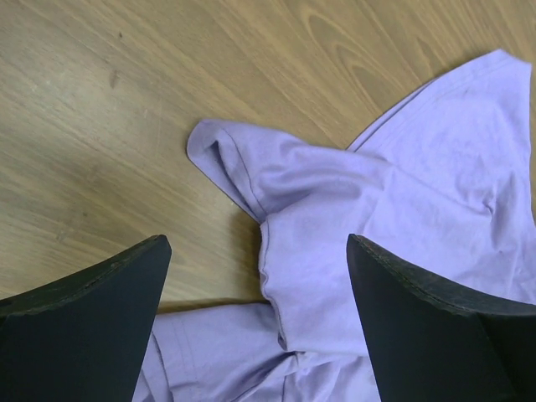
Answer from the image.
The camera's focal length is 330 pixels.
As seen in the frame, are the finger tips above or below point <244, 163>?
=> below
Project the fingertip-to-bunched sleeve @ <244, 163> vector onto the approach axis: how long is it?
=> ~3.4 in
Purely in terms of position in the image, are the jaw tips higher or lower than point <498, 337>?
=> higher
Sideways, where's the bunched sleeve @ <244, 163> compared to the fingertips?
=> 0.5 in to the left
